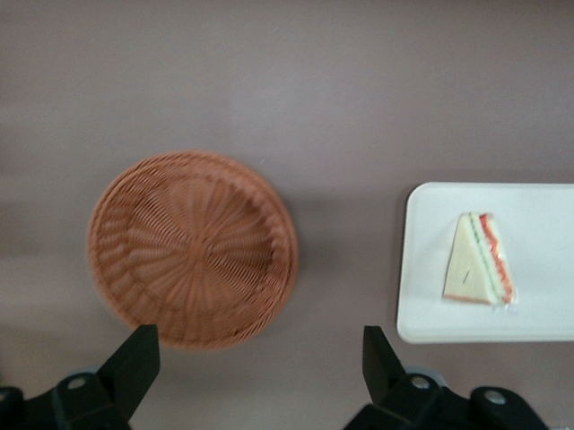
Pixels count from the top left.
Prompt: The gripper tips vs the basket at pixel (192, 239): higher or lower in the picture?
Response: lower

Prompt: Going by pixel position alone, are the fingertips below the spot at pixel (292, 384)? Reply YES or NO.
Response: NO

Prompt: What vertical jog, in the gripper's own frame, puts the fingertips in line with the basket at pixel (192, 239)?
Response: 1.5 inches down

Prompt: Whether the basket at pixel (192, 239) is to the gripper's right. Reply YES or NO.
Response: NO

